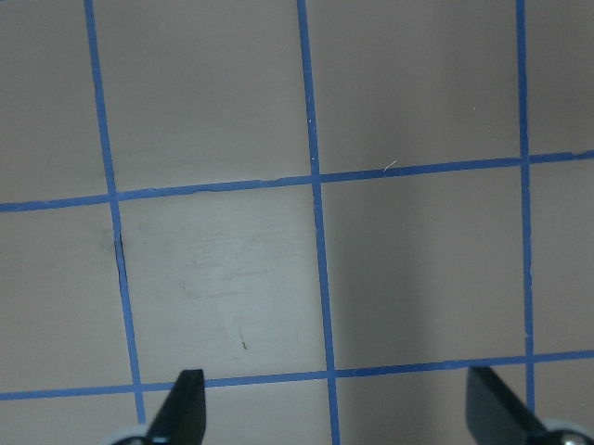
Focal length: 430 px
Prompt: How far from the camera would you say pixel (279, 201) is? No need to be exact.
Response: 50 cm, roughly.

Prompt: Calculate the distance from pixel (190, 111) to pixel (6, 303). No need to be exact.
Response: It comes to 33 cm.

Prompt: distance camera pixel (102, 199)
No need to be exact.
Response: Depth: 51 cm.

